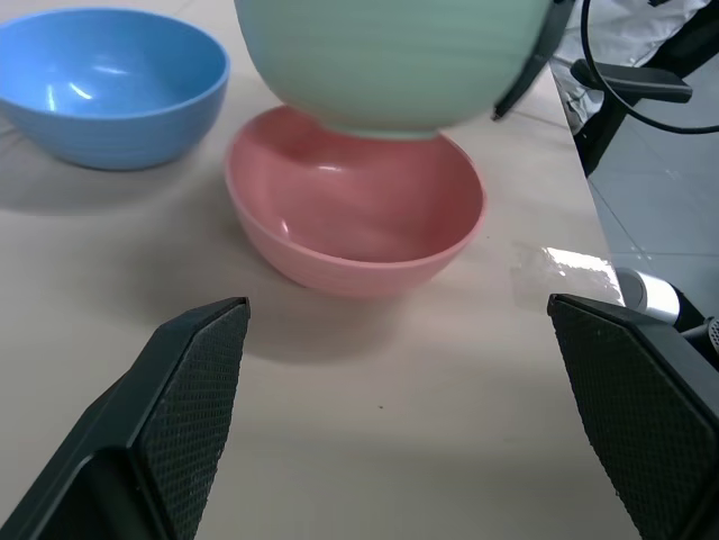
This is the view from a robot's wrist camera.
How far do you reckon the surface at (214, 449) is from the surface at (128, 20)? No need to be exact.
Approximately 33 cm
Point to the green bowl, then give the depth in cm. Write "null" for anything that's not in the picture.
(393, 62), 17 cm
Work out how far the surface at (422, 207) is from the camera's viewpoint. No need to be exact.
Approximately 26 cm
